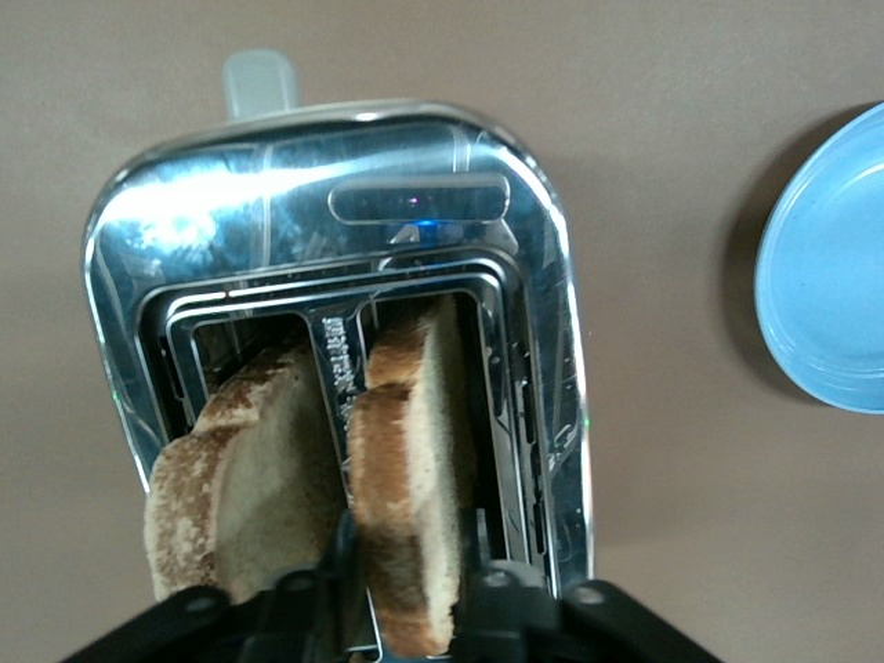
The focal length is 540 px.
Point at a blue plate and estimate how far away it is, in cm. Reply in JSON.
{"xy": [821, 258], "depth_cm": 33.2}
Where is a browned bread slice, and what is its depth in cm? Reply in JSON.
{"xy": [243, 507], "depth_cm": 15.0}
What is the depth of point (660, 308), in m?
0.349
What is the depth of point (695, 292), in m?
0.346
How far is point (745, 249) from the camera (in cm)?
33.8
